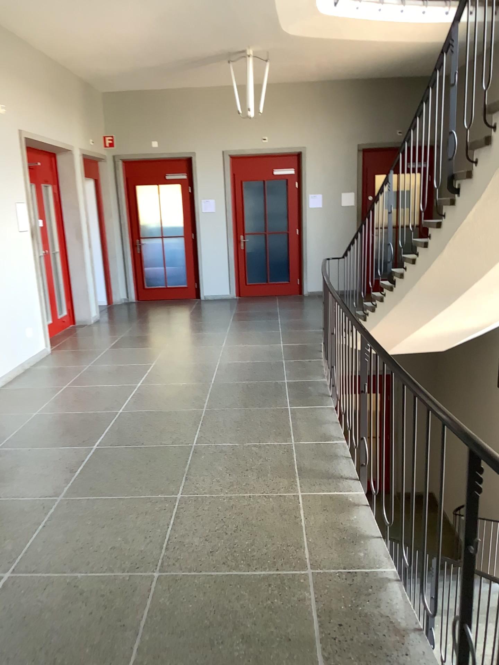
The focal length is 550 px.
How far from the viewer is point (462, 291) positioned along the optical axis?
447cm

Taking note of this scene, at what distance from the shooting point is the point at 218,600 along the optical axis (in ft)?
7.58

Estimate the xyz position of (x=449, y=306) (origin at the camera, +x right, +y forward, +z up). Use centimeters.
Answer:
(175, 481, 16)

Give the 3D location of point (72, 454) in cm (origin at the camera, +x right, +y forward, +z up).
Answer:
(-118, 370, -87)

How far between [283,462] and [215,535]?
2.85 feet

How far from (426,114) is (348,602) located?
3.41 m

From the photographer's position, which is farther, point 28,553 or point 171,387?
point 171,387

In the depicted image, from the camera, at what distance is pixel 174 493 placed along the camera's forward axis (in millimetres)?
3174

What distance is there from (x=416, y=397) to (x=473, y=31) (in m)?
2.28

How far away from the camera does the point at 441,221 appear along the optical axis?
12.6 ft

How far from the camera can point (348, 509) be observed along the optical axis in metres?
2.97

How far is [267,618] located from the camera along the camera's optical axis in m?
2.20

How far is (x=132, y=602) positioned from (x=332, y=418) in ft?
7.34

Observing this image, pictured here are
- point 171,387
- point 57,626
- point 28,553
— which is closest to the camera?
point 57,626

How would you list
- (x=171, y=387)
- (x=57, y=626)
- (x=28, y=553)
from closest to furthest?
(x=57, y=626)
(x=28, y=553)
(x=171, y=387)

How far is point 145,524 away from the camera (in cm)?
287

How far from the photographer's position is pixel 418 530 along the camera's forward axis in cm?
210

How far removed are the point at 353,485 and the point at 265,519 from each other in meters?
0.62

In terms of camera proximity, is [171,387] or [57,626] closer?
[57,626]

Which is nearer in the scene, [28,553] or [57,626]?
[57,626]

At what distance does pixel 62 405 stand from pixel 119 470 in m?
1.38

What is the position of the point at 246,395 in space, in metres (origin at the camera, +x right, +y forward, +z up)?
(-0.01, 4.73, -0.60)

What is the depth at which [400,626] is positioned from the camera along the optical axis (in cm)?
212
